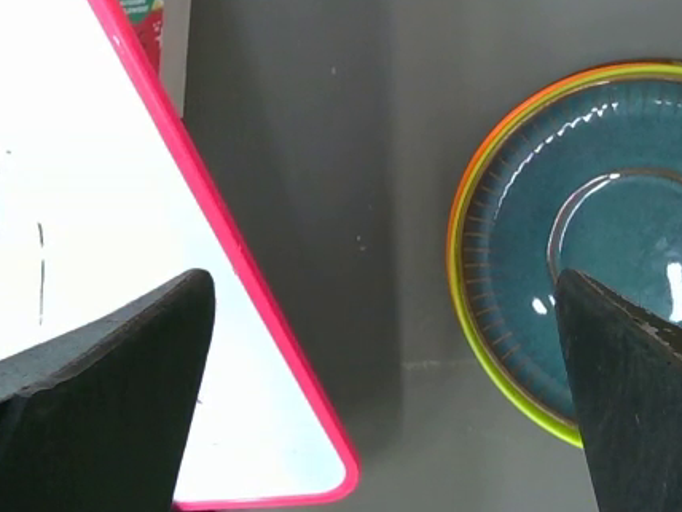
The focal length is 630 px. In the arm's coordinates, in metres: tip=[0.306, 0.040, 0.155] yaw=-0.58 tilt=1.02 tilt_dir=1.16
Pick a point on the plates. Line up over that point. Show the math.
Plates: pixel (665, 263)
Going straight down, the gripper lands at: (461, 281)
Gap right in the picture: about 0.080 m
Gap up in the picture: about 0.007 m
Picture right, in the arm's axes = (cos(yaw), sin(yaw)) = (cos(-0.58), sin(-0.58)) = (0.836, -0.548)
Picture up, in the arm's axes = (-sin(yaw), cos(yaw)) = (0.548, 0.836)
Move = gap right * picture right + gap up * picture up = 0.080 * (0.836, -0.548) + 0.007 * (0.548, 0.836) = (0.071, -0.038) m
New position = tip + move = (0.306, 0.040) + (0.071, -0.038) = (0.377, 0.002) m
Length of the move = sqrt(0.071^2 + (-0.038)^2) = 0.081 m
Lined up before the move (within 0.02 m)? 0.081 >= 0.02, so no
